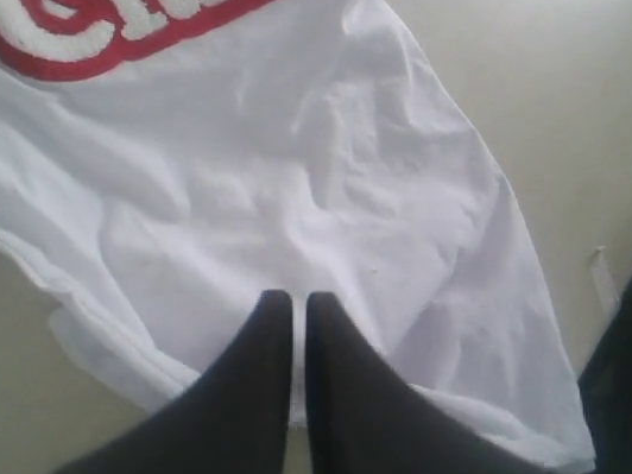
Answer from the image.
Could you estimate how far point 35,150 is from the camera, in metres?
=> 0.321 metres.
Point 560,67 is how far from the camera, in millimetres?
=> 493 millimetres.
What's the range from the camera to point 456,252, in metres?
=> 0.418 metres.
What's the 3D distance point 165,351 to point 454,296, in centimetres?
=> 19.9 centimetres.
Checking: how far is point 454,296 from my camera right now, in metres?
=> 0.412 metres.
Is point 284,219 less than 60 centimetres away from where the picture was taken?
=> Yes.
